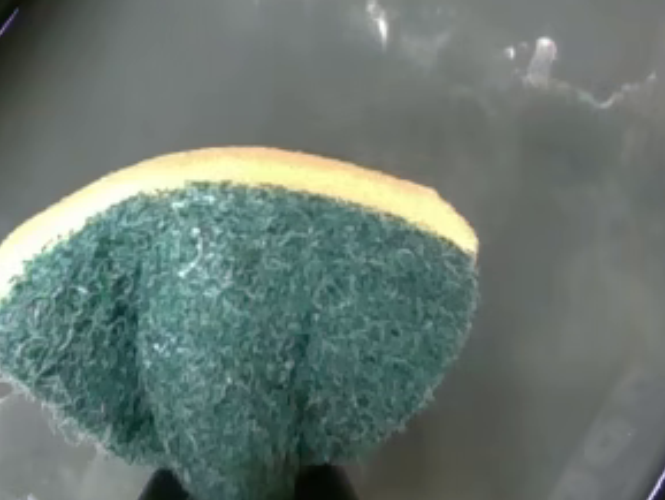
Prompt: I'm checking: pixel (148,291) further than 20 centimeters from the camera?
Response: No

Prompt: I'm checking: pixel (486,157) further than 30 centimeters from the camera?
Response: No

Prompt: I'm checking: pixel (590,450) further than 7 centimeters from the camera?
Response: Yes

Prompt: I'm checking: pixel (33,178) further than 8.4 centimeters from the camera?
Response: Yes

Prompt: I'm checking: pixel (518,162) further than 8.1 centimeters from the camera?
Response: Yes

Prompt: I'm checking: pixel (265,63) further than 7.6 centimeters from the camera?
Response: Yes

